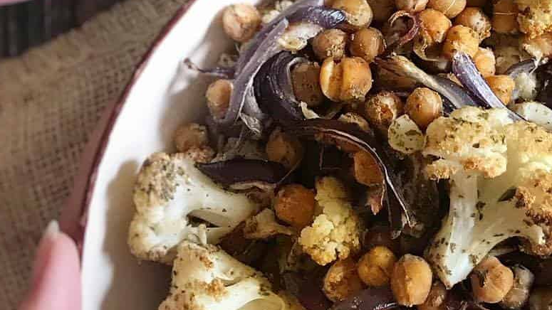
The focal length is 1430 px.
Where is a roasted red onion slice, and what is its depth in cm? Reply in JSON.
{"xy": [327, 131], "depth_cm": 35.4}
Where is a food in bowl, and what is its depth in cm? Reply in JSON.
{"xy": [479, 268], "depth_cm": 34.3}
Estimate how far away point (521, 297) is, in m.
0.347
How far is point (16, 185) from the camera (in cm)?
41.6
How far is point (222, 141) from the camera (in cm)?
37.3
